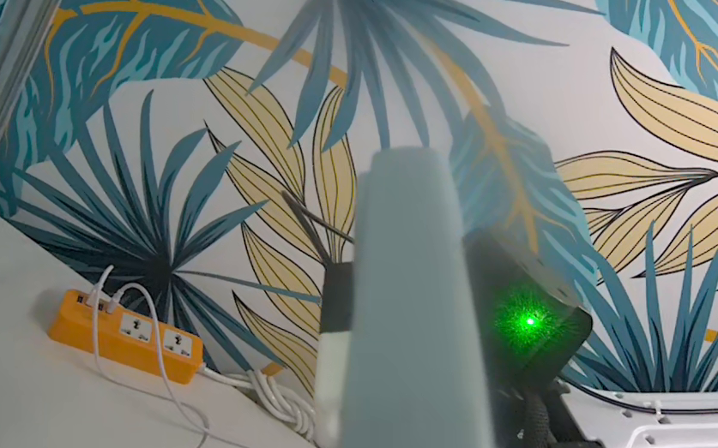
Let me know the depth of the surface at (659,225).
Roughly 65.5 centimetres from the viewpoint.

Is the distance from the camera to the surface at (147,439) smaller than the distance from the camera to the surface at (178,160)? (yes/no)
yes

Find the depth of the surface at (23,305).
Somewhere near 64.1 centimetres.

Compute the depth of the surface at (468,117) in camera coordinates.
That's 65.3 centimetres.

